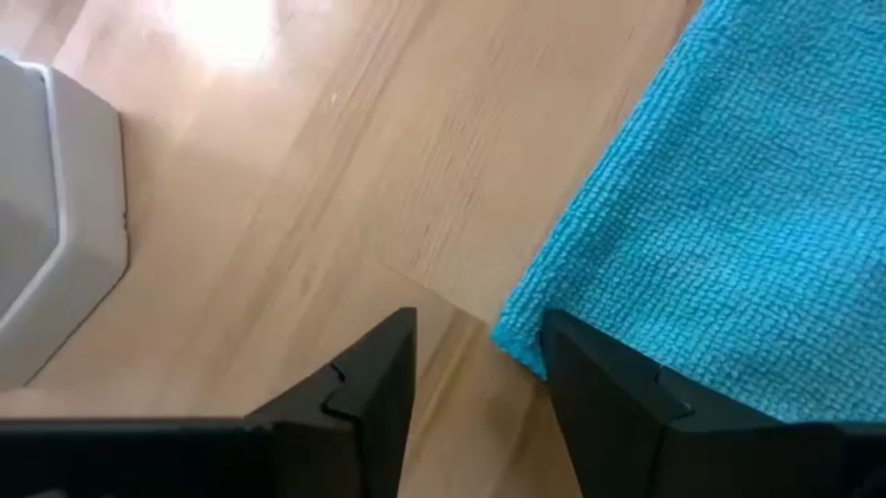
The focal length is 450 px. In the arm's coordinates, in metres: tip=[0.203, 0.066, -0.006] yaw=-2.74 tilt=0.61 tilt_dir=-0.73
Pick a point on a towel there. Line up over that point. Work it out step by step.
Towel there: at (519, 339)
Where the gripper would land: (489, 331)
Error right in the picture ≈ 0.007 m
Error up in the picture ≈ -0.002 m
Picture right, in the arm's axes = (cos(yaw), sin(yaw)) = (cos(-2.74), sin(-2.74)) = (-0.920, -0.391)
Picture up, in the arm's axes = (-sin(yaw), cos(yaw)) = (0.391, -0.920)
Move = error right · picture right + error up · picture up = 0.007 · (-0.920, -0.391) + (-0.002) · (0.391, -0.920) = (-0.007, -0.001) m
Target = tip + move = (0.203, 0.066) + (-0.007, -0.001) = (0.196, 0.065) m
Distance to move = √((-0.007)² + (-0.001)²) = 0.007 m
Lined up already (within 0.02 m)? 0.007 < 0.02, so yes
